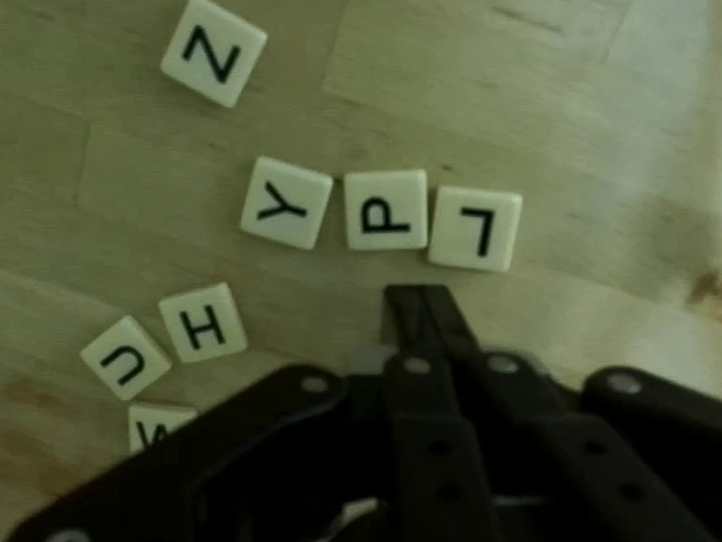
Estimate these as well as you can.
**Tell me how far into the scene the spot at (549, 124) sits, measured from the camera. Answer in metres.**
roughly 0.168 metres

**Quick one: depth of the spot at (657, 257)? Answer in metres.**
roughly 0.178 metres

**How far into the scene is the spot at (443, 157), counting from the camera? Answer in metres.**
roughly 0.172 metres

